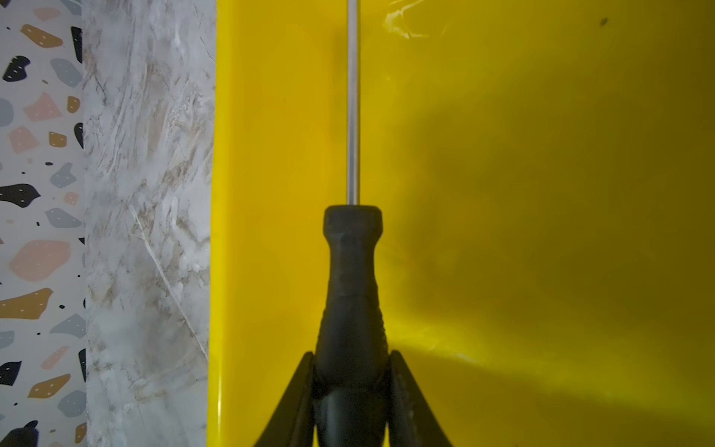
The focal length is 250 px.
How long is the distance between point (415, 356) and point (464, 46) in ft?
0.48

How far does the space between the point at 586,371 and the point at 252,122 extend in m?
0.16

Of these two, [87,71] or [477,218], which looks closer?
[477,218]

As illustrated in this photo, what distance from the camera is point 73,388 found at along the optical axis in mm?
402

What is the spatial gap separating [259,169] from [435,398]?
13.3cm

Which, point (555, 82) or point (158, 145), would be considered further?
point (158, 145)

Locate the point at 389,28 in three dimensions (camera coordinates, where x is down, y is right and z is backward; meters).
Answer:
(-0.097, 0.020, -0.135)

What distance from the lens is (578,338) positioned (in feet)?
0.33

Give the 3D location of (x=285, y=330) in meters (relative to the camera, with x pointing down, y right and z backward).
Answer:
(0.049, -0.032, -0.119)

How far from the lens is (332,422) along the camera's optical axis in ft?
0.22

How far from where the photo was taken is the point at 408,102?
131 mm

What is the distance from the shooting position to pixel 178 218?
0.25 metres

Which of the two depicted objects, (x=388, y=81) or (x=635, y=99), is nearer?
(x=635, y=99)

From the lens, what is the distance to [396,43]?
0.13 metres

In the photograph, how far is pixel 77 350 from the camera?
408 millimetres

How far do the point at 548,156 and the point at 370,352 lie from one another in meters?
0.10

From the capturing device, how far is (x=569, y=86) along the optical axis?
0.10 m

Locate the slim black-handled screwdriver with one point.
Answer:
(352,278)
